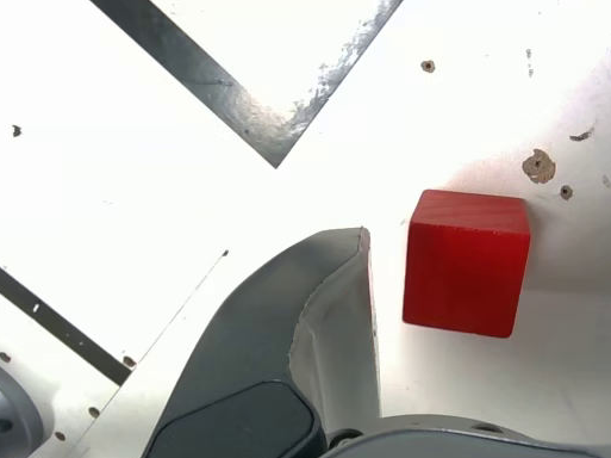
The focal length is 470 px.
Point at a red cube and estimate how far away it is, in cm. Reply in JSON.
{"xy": [467, 261], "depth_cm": 15.5}
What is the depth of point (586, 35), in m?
0.153
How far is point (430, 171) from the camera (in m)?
0.186
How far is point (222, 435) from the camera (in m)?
0.068
